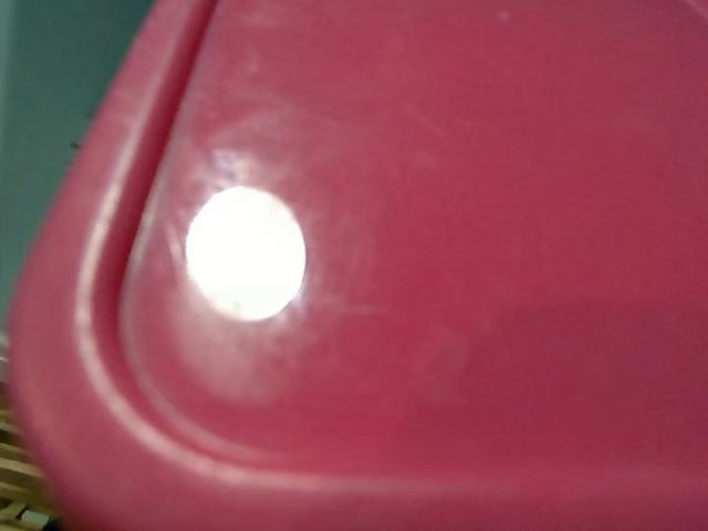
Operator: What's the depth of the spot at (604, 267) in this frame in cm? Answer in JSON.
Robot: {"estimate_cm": 8.8}
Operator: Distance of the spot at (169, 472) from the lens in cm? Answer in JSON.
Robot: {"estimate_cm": 6.2}
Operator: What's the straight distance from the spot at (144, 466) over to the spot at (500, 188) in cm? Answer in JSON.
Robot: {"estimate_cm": 9.3}
